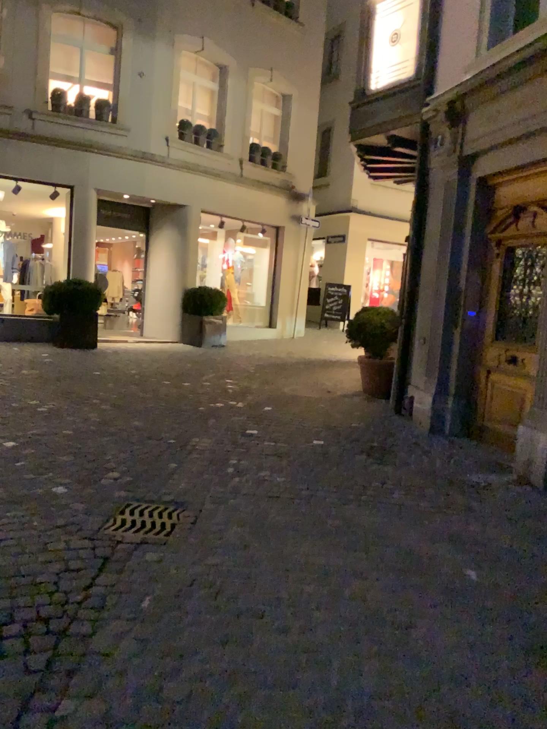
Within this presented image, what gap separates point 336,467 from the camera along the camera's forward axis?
444 cm

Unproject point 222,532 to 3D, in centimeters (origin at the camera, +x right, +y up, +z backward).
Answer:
(-27, -93, -317)

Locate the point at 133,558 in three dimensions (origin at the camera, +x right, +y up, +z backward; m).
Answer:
(-0.65, -0.95, -2.81)

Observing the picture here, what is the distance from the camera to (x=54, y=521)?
3.16 meters

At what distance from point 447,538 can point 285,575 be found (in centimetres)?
102

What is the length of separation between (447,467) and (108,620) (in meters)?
3.07

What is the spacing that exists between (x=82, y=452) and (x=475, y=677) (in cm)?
303

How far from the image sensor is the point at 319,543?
308 centimetres

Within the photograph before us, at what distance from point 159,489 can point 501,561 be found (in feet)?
6.60

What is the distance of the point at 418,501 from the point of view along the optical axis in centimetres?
381

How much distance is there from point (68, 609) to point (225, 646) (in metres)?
0.66

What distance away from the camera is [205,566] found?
277cm

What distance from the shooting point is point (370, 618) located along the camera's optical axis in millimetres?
2400

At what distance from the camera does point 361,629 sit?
232cm

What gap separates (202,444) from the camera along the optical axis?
15.4 feet

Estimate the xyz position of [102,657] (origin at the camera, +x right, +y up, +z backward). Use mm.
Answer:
(-588, -1044, -2076)

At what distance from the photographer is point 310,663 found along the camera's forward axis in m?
2.09
